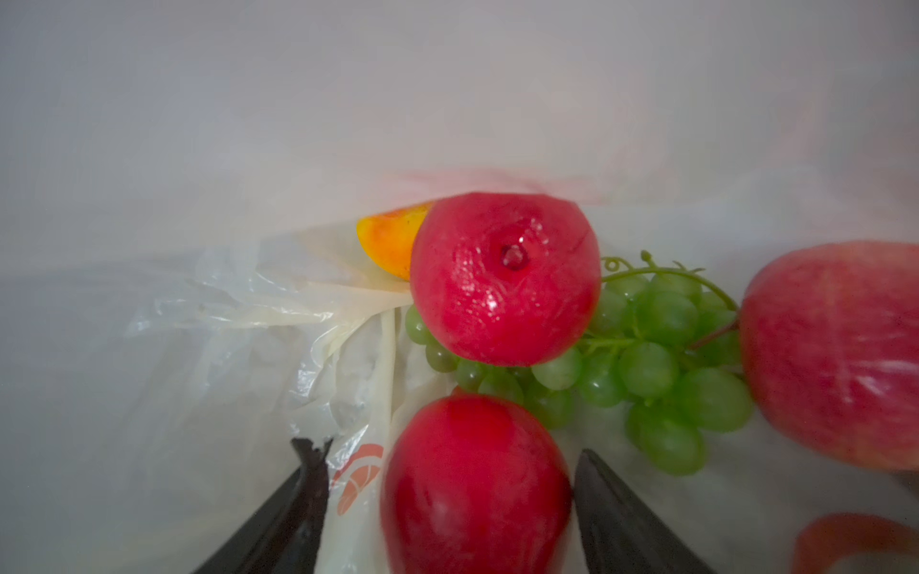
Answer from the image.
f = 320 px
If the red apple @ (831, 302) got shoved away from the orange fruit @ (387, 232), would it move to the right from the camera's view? Yes.
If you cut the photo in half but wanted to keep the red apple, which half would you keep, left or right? Right.
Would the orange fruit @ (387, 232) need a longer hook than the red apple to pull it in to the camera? Yes.
